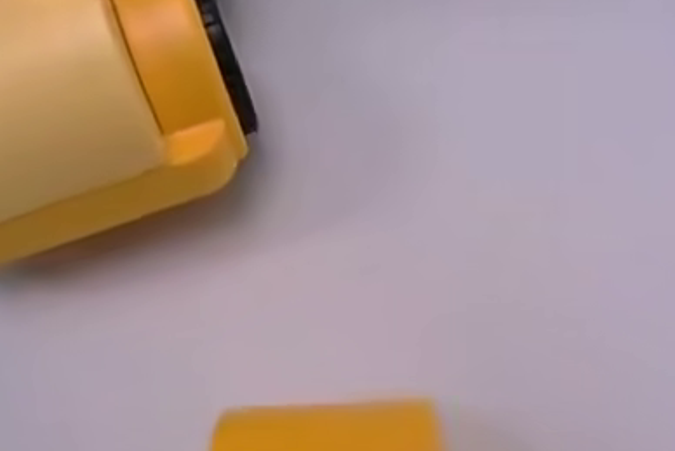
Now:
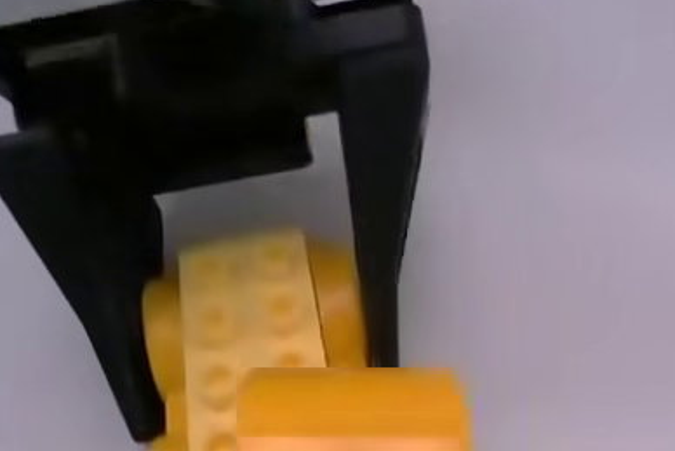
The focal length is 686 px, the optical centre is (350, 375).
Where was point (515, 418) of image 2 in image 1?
[393, 10]
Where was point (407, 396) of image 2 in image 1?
moved
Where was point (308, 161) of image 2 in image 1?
out of view
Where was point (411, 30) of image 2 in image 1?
moved
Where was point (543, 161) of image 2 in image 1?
out of view
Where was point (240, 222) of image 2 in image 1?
out of view
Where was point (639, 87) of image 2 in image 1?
out of view
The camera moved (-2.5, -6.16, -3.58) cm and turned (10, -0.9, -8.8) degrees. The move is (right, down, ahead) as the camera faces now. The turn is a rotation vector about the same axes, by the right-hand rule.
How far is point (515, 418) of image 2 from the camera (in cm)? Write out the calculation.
In image 1: (393, 10)
Lens distortion: small
Without the rotation = (393, 10) rotated by (-10, 0.9, 8.8) degrees = (443, 162)
Parallax in y = 162 - 418 = -256 px
Pixels from centre = 162 - 375 = -213 px
Depth = (focal length * move down - pixels from centre * move ahead) / parallax = (686 * (-6.16) - (-213) * (-3.58)) / (-256) = (-4225.76 - 762.54) / (-256) = -4988.3 / (-256) = 19.5 cm
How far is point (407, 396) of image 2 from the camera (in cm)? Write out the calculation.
In image 1: it moved, so can't triangulate
Depth by eye ~ 9.6 cm
